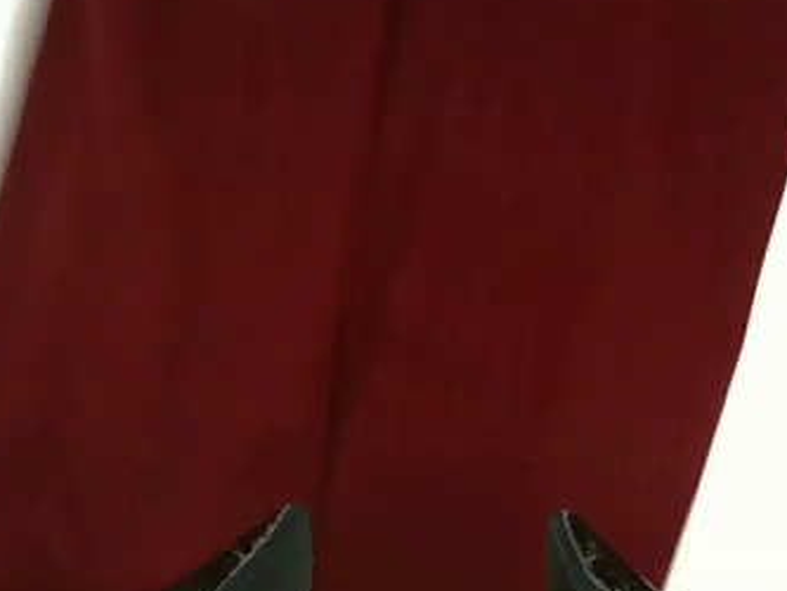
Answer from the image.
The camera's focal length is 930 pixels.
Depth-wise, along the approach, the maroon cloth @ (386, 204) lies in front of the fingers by 0.13m.
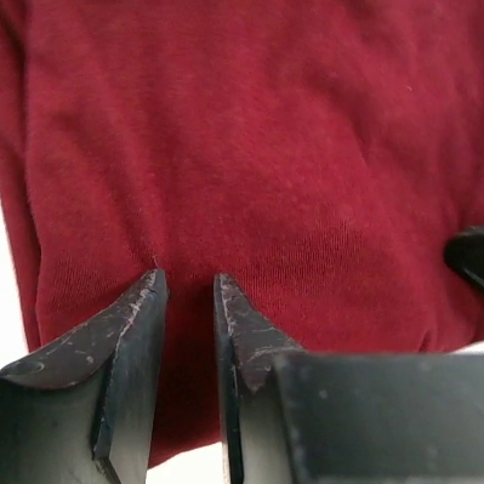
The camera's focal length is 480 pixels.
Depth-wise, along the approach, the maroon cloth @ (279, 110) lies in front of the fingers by 0.06m.
